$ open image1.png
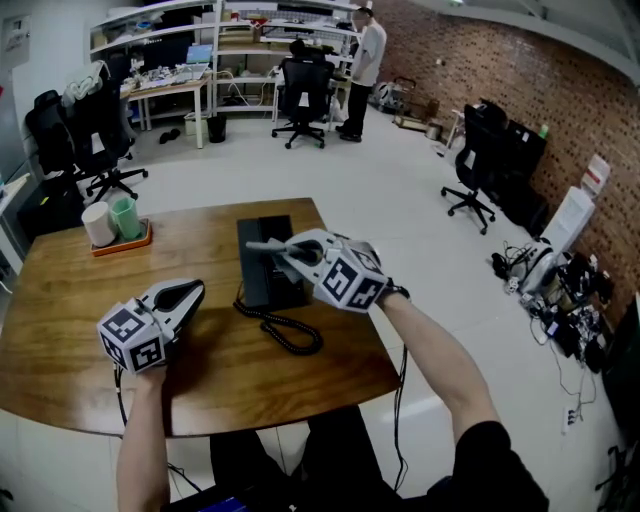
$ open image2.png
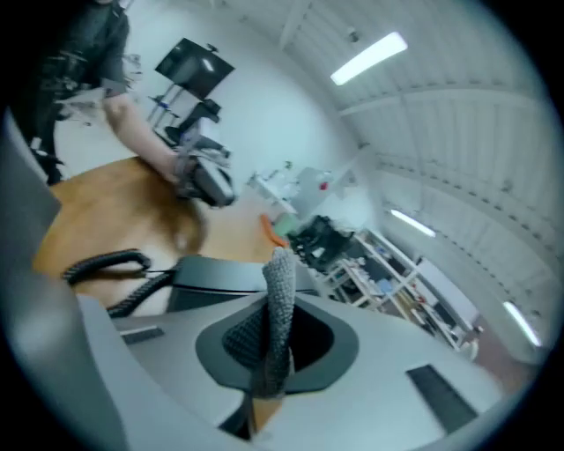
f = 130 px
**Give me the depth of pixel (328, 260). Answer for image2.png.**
1.7 metres

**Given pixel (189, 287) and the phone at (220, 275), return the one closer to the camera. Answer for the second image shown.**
Pixel (189, 287)

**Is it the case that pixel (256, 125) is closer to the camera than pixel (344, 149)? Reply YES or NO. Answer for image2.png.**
YES

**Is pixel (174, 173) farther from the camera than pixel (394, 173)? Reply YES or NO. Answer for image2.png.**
NO

